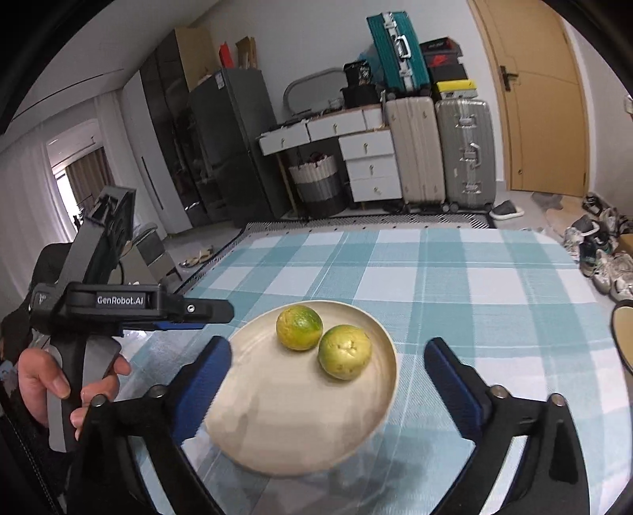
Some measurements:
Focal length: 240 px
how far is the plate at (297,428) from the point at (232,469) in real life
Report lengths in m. 0.077
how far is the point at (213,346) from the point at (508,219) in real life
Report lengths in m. 1.700
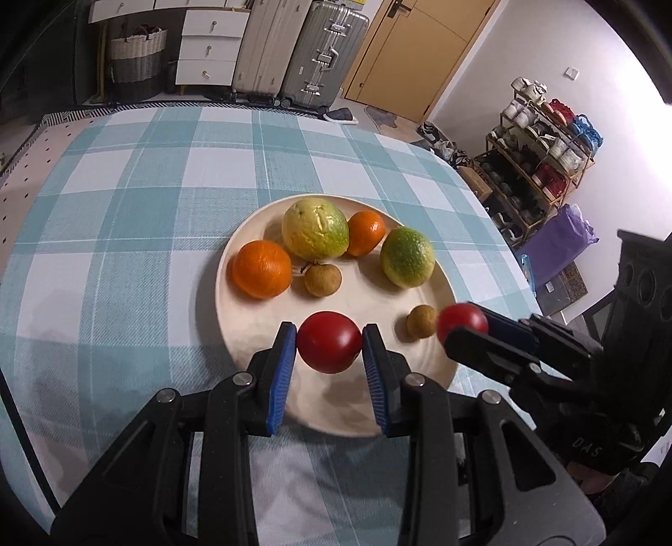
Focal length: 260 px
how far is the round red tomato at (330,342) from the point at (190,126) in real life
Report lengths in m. 0.361
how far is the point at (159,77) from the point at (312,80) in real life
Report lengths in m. 1.072
